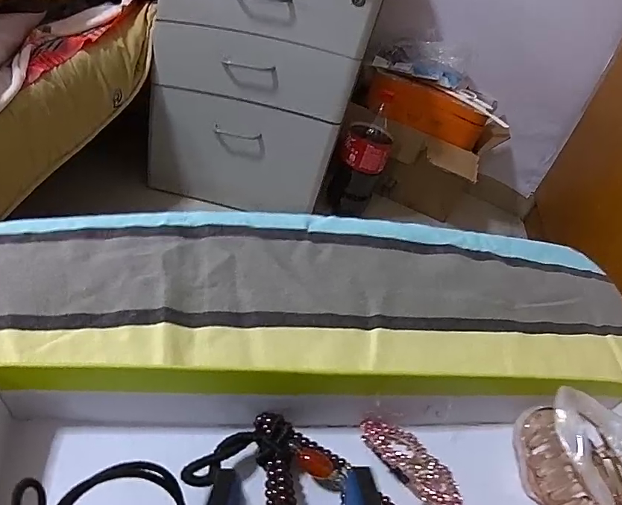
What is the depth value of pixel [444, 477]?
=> 15.0 cm
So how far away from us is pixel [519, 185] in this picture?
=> 134.3 cm
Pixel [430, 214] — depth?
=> 120.5 cm
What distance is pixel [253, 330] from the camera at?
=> 18.5 cm
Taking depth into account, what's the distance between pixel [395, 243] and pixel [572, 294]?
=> 13.3 cm
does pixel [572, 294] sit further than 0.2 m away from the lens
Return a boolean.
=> True
